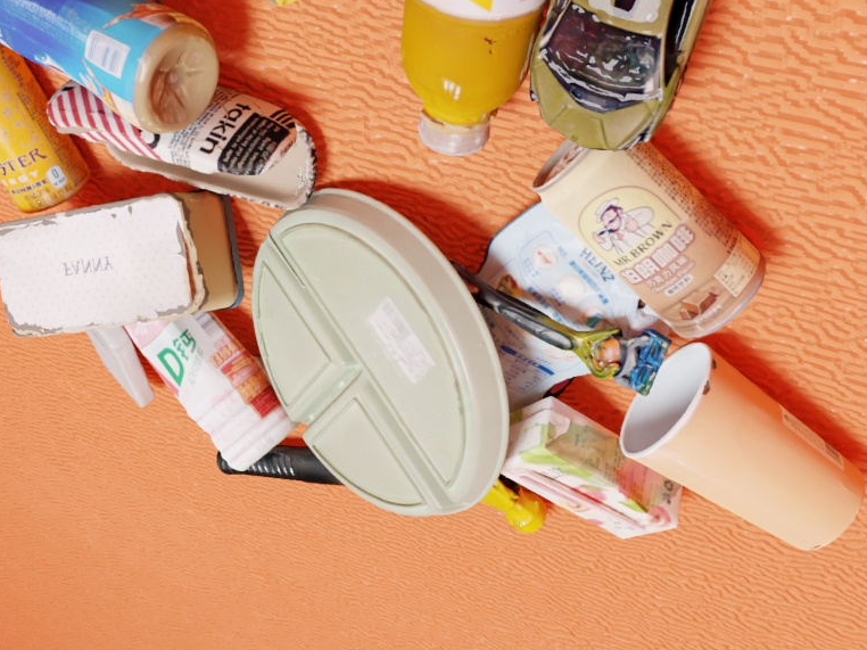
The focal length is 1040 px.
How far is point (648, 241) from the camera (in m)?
0.503
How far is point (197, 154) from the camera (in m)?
0.606
